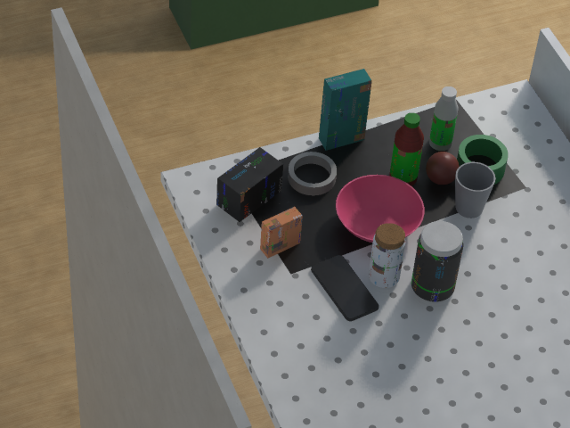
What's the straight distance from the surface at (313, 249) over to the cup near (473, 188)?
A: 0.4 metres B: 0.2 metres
A
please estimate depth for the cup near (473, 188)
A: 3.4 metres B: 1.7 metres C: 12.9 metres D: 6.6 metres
A
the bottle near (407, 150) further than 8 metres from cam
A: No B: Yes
A
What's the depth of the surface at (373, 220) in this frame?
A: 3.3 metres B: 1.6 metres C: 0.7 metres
A
